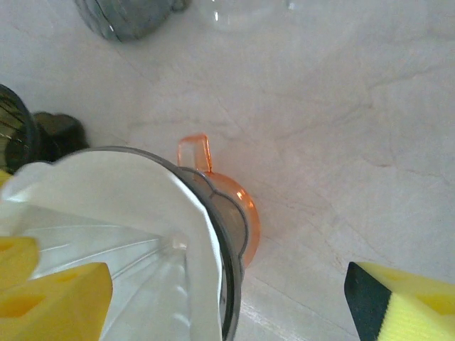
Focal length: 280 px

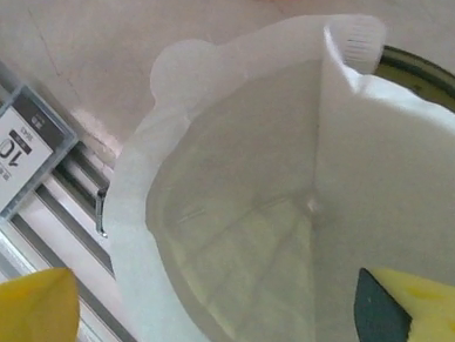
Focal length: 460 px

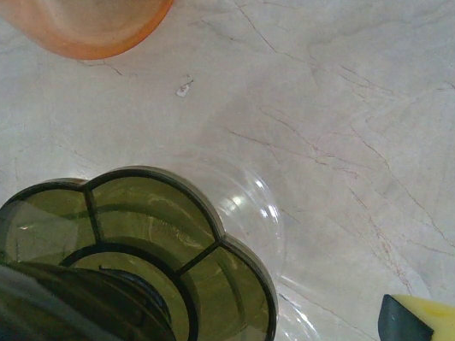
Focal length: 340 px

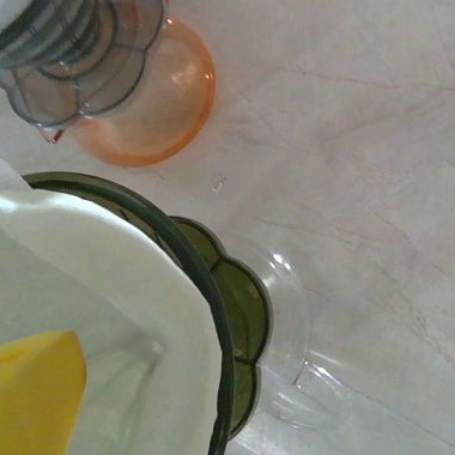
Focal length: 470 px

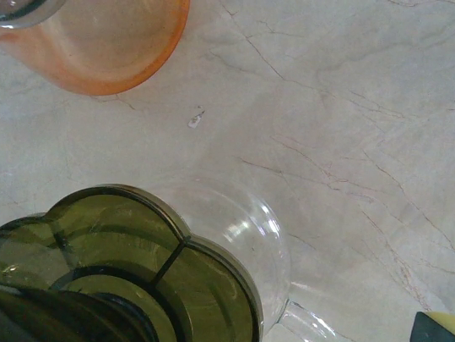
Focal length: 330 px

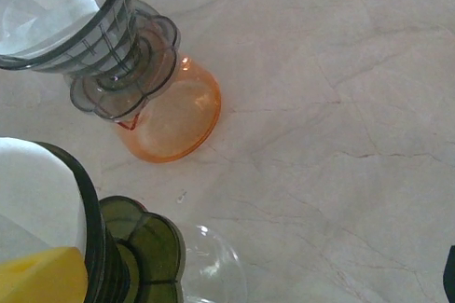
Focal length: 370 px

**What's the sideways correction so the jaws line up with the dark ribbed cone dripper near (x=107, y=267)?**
Roughly 5.7 centimeters left.

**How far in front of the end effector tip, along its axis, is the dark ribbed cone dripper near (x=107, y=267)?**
Roughly 2.8 centimeters.

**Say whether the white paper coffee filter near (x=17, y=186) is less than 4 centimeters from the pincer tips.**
nope

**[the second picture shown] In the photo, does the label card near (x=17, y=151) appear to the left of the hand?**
yep

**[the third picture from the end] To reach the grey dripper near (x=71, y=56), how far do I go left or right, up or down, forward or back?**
Head 9.6 centimeters left, 2.8 centimeters up and 14.4 centimeters forward.

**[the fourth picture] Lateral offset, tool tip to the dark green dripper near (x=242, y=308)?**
It comes to 1.7 centimeters left.

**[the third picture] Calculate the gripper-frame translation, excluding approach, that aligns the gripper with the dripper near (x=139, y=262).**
Slide 3.0 centimeters left and 0.9 centimeters up.

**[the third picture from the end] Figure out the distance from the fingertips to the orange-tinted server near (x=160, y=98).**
25.0 centimeters away.

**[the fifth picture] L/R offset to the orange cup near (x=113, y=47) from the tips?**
Roughly 8.1 centimeters left.

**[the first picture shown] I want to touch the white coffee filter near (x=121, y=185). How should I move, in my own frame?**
Move 4.4 centimeters left, 1.7 centimeters up and 3.2 centimeters forward.

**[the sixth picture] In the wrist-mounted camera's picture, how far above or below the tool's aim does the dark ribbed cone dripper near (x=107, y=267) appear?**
Jog 3.2 centimeters down.

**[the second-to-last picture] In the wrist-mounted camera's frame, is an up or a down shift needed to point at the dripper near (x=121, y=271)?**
The answer is up.

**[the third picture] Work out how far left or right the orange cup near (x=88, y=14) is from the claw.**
8.5 centimeters left.

